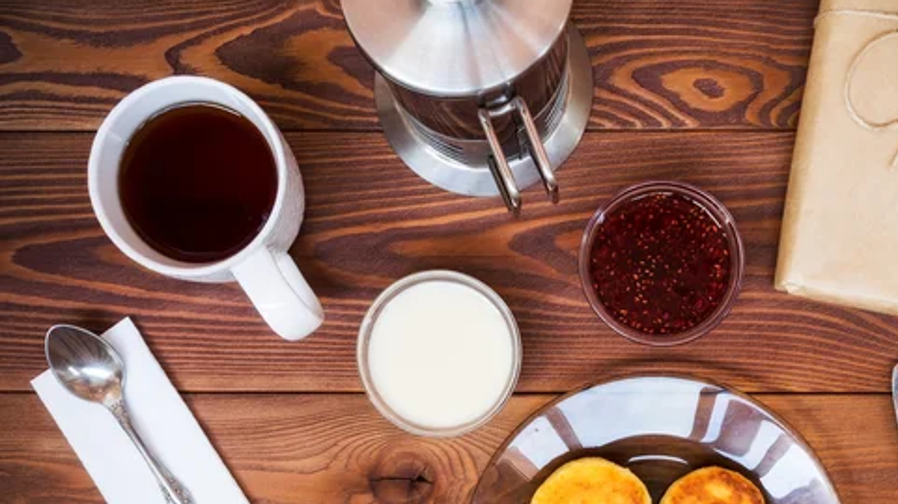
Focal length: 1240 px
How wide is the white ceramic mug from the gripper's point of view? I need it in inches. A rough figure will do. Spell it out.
Three inches
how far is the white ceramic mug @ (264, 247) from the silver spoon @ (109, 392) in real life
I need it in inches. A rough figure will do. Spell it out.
Five inches
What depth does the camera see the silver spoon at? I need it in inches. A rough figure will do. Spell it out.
Twenty-four inches
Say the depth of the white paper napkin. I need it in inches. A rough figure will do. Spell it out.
Twenty-four inches
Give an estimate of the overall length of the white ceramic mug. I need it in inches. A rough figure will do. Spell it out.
Five inches
